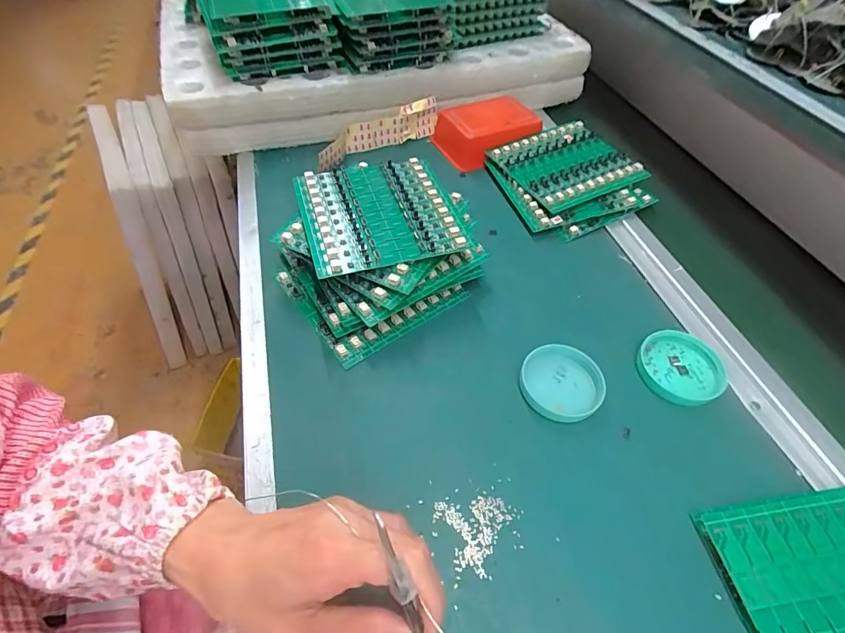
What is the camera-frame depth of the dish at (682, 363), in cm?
36.3
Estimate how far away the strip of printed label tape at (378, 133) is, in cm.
55.3
